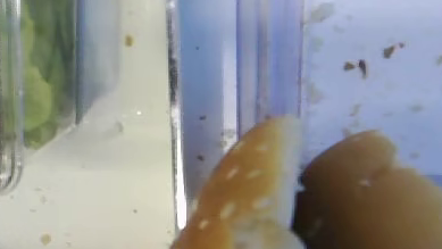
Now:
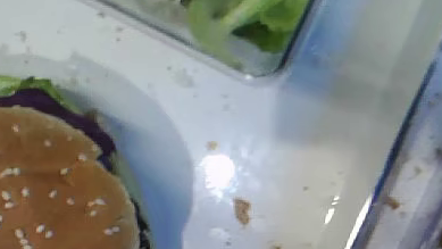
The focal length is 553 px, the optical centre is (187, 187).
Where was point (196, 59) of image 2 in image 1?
out of view
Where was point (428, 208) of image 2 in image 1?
hidden
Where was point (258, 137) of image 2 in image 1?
[82, 219]
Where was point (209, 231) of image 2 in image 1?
out of view
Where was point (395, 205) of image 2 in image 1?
hidden
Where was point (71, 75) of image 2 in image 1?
out of view
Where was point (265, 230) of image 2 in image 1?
out of view
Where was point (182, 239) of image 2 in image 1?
out of view
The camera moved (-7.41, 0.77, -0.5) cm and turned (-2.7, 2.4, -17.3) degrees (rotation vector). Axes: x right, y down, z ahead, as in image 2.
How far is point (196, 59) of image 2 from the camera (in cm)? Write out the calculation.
Same point in image 1: out of view, so can't triangulate
Depth by eye ≈ 20.7 cm
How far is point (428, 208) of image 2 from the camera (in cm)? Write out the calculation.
Same point in image 1: hidden, so can't triangulate
Depth by eye ≈ 19.8 cm
